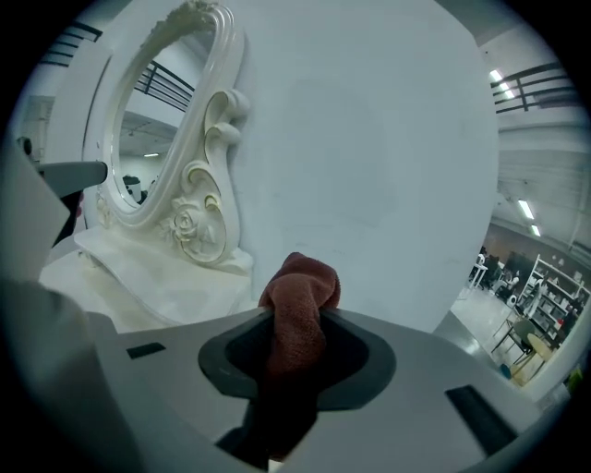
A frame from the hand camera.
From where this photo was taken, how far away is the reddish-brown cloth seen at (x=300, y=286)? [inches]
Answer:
3.7 in
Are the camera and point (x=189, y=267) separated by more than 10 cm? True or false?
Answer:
true
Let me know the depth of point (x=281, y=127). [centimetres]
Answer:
20.2 cm
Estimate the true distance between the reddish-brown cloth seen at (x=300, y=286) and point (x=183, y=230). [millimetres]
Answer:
247 mm
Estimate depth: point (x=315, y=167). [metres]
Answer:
0.224 m
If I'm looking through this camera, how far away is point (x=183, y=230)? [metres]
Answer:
0.214 m
